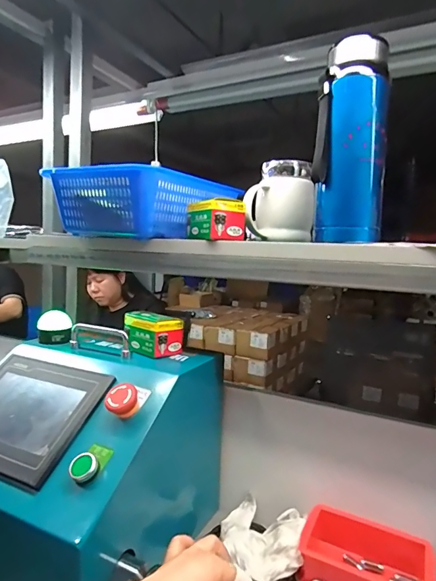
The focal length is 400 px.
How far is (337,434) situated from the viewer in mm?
561

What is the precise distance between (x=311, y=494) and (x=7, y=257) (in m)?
0.70

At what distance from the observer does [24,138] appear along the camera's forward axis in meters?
1.35

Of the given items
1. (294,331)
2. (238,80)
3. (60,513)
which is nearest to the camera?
(60,513)

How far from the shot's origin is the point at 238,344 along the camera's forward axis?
231.2cm

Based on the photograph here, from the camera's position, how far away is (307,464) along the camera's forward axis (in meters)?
0.58

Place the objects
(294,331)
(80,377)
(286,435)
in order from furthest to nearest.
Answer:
(294,331) → (286,435) → (80,377)

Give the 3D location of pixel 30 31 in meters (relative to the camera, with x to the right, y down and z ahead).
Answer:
(-0.383, -0.530, 0.810)

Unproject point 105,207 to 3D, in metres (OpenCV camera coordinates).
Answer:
(-0.159, -0.117, 0.558)

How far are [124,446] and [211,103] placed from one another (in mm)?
825

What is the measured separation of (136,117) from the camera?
1.11m

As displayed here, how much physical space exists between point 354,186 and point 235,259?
0.17m

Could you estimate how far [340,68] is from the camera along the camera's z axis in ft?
1.46

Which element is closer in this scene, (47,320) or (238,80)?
(47,320)

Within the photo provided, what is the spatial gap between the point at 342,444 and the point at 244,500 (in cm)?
18.1

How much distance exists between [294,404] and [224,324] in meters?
1.93

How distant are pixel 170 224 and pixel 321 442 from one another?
1.263ft

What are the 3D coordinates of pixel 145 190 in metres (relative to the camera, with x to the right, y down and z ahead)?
(-0.097, -0.134, 0.530)

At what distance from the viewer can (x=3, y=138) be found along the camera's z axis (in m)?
1.36

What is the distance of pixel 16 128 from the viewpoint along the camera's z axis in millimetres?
1280

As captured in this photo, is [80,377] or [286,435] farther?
[286,435]

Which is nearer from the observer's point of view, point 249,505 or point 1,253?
point 249,505

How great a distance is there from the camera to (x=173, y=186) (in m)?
0.57
